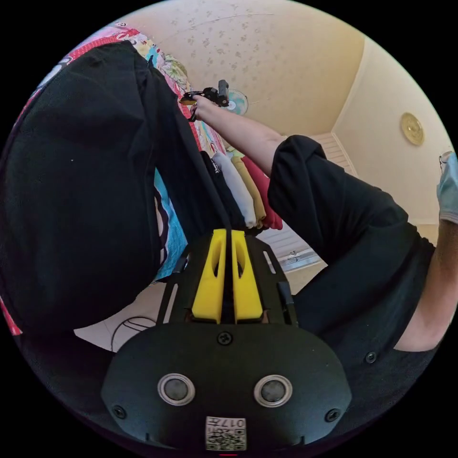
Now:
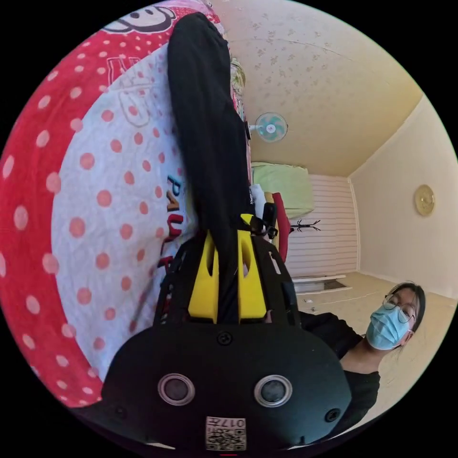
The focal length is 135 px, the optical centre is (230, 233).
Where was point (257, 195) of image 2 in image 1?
[220, 161]
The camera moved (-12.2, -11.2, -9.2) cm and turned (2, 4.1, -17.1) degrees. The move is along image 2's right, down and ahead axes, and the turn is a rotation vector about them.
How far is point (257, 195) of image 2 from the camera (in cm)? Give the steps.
Same point in image 1: (220, 161)
Lens distortion: too large to triangulate
Depth by eye ≈ 63.3 cm
